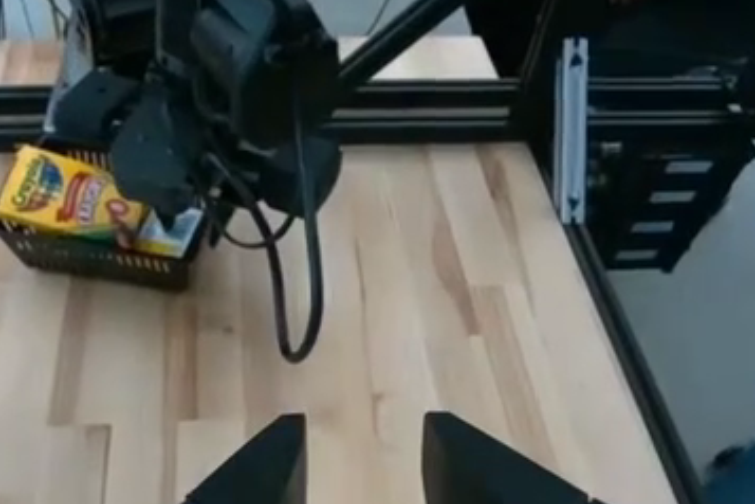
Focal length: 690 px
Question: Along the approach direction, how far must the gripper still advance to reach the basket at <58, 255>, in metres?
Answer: 0.391 m

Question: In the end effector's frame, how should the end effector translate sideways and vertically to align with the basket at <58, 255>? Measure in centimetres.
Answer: 19.4 cm to the left, 7.3 cm down

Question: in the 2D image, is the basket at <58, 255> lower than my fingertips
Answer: no

